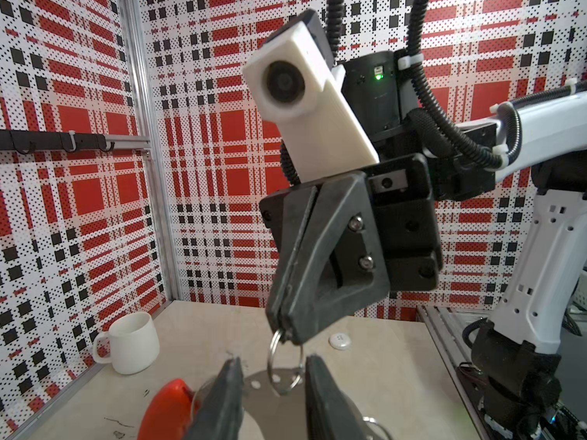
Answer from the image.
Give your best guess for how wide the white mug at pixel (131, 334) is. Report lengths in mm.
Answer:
~142 mm
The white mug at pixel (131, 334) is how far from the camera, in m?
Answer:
~0.529 m
